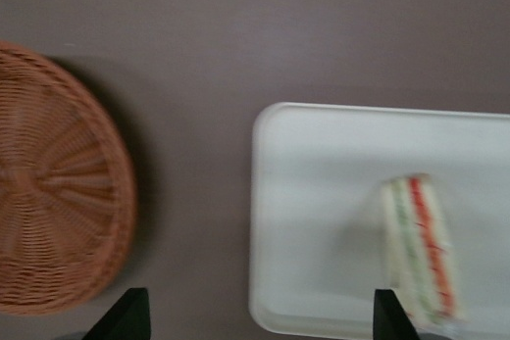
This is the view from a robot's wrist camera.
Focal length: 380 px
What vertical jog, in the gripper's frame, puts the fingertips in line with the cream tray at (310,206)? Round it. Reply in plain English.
The TCP, moving up or down in the gripper's own frame to center on the cream tray at (310,206), needs to go 3 cm down.

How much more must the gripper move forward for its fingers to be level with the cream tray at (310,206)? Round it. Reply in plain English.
The along-axis distance from the fingertips to the cream tray at (310,206) works out to 25 cm.

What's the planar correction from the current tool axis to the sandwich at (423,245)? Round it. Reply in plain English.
The alignment correction needed for the sandwich at (423,245) in the gripper frame is 14 cm right and 5 cm down.

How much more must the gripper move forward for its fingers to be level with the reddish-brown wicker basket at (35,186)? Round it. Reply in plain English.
The along-axis distance from the fingertips to the reddish-brown wicker basket at (35,186) works out to 27 cm.

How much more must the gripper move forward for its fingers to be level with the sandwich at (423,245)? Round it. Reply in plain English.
The along-axis distance from the fingertips to the sandwich at (423,245) works out to 20 cm.

